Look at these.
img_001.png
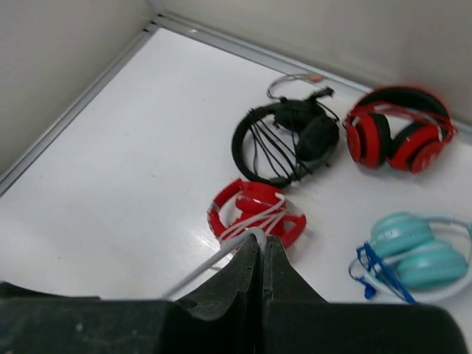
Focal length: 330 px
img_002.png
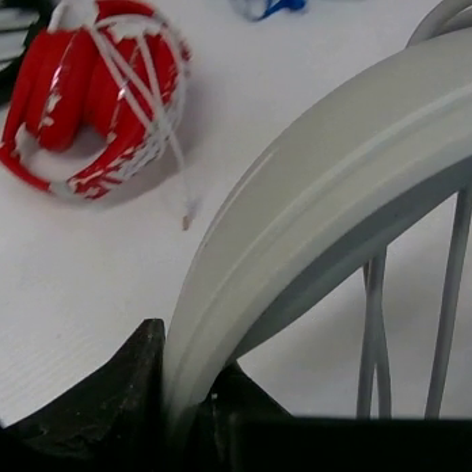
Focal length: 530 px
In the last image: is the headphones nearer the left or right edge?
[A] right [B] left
B
